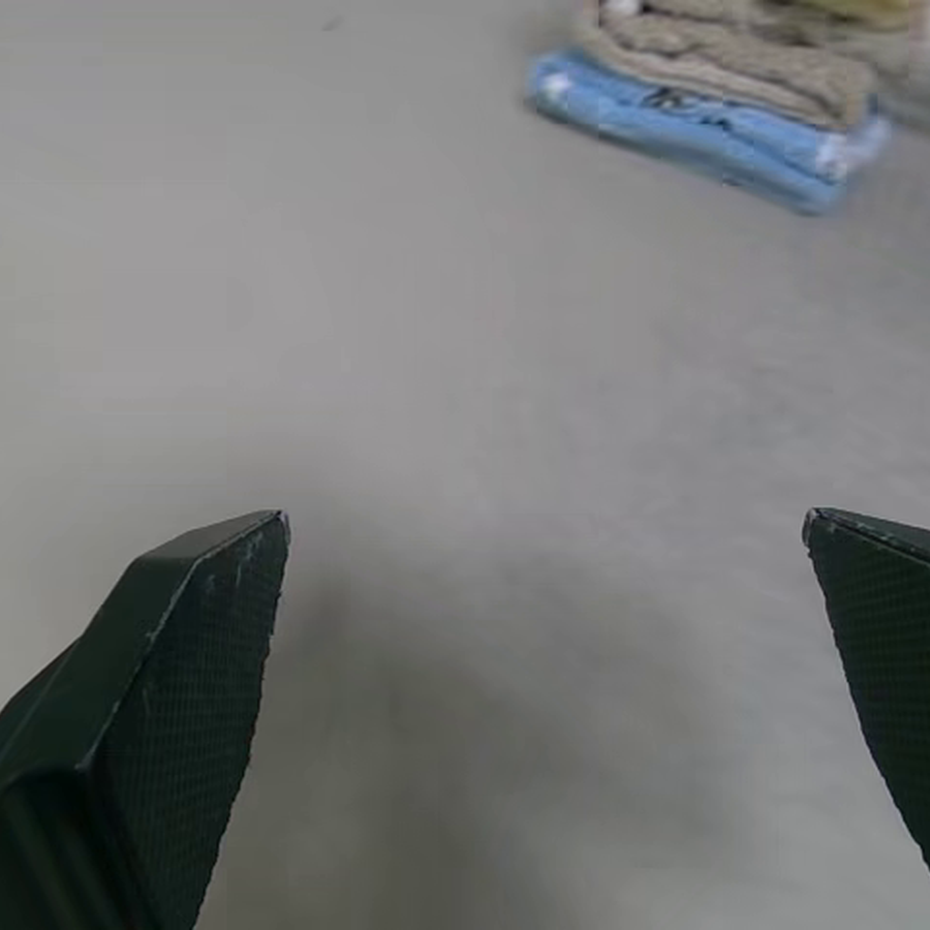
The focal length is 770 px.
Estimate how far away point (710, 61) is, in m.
0.346
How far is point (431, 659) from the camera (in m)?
0.159
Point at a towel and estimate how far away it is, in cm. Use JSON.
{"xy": [799, 165], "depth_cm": 34.0}
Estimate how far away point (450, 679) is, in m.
0.157
